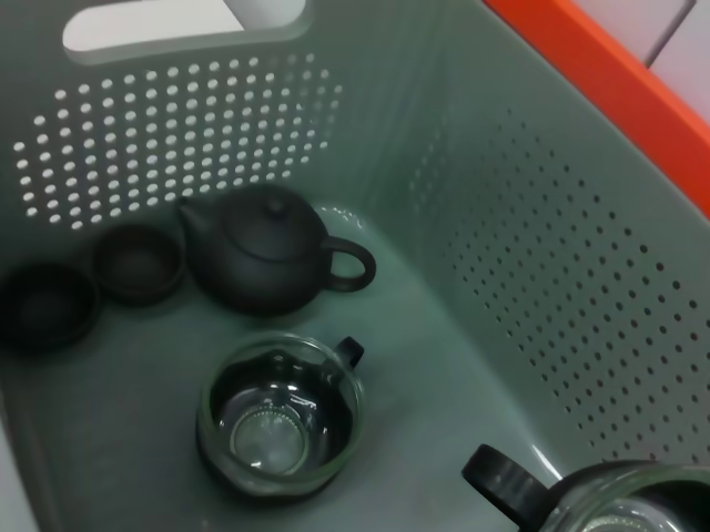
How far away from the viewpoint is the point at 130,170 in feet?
1.148

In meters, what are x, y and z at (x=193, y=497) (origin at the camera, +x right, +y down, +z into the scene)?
(-0.080, 0.109, 0.324)

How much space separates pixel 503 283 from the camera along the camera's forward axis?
37.4 centimetres

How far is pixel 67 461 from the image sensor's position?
31.9 cm

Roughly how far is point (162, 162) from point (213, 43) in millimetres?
71

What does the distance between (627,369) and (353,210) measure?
0.672 feet

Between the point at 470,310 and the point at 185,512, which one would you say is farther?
the point at 470,310

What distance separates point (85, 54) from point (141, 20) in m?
0.235

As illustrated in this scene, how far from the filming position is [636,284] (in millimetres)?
306

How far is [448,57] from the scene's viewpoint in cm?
35.2

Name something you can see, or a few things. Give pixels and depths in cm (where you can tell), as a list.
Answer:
- glass cup [280, 412]
- glass teacup [628, 500]
- dark teapot [266, 249]: 35.4 cm

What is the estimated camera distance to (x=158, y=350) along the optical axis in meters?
0.363

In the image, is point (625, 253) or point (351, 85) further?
point (351, 85)

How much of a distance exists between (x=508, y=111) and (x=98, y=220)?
0.223 m

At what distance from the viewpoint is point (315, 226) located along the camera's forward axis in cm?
37.5

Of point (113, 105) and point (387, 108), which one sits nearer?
point (113, 105)

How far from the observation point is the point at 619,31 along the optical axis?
0.302 meters

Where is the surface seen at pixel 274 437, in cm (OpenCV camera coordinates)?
(-4.5, 8.7, 34.9)
